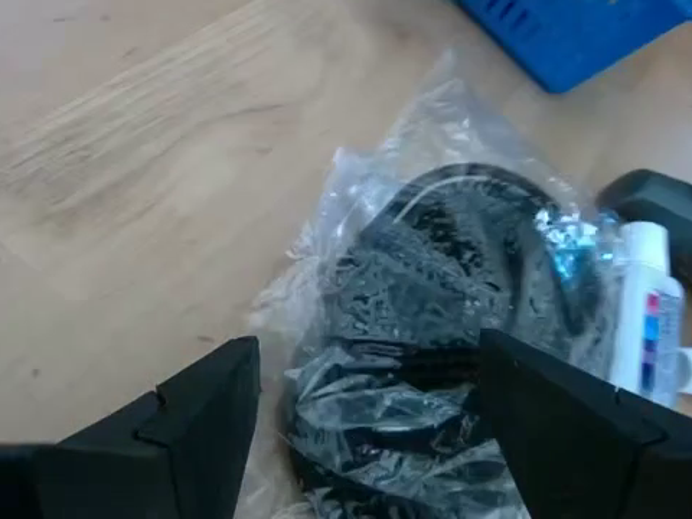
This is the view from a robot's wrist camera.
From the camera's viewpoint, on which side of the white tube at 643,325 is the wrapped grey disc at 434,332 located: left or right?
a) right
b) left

b

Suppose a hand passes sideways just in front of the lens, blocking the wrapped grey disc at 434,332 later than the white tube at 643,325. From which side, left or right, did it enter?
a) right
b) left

a

